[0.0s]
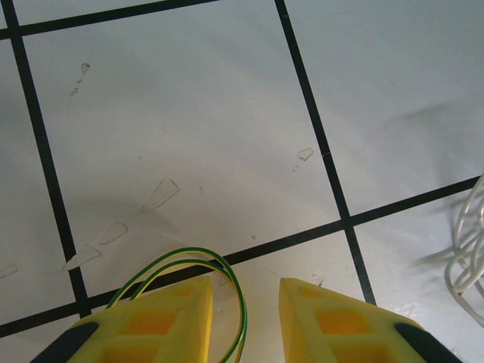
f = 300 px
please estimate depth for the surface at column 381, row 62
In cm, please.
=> 12.4
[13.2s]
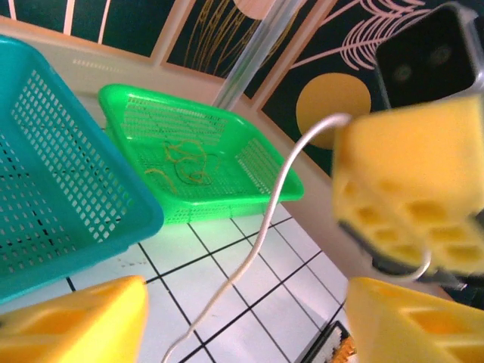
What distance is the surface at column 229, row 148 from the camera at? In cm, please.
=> 72.1
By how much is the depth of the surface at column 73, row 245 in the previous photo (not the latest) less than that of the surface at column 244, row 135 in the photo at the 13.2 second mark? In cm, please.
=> 60.3
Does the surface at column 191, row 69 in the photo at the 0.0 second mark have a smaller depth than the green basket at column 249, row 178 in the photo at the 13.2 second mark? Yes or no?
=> yes
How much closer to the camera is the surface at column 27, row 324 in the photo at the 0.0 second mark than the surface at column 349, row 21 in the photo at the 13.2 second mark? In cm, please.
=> 55.8
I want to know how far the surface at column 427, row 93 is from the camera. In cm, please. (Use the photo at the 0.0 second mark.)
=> 12.5
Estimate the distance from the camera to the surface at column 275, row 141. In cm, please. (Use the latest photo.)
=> 79.5
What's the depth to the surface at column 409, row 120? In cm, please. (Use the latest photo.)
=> 8.3
